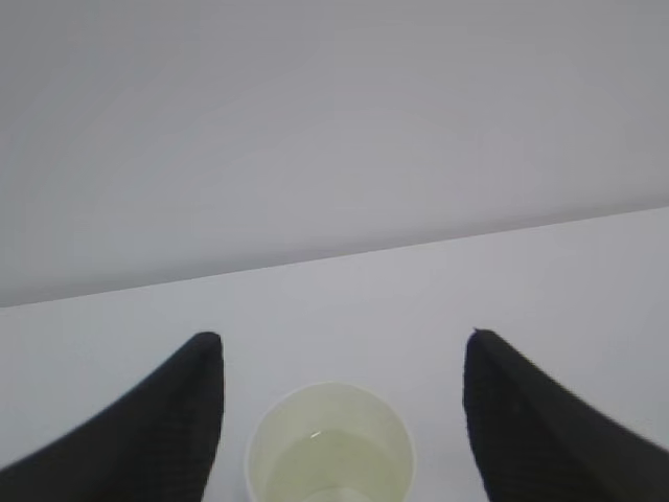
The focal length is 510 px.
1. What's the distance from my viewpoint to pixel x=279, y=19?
~34.1 cm
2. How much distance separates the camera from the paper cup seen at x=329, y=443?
~25.2 cm
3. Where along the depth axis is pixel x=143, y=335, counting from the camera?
~39.8 cm
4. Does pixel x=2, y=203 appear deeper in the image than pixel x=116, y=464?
yes
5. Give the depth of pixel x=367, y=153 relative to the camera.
~43.3 cm
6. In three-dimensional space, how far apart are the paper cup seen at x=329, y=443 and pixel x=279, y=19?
~26.2 cm
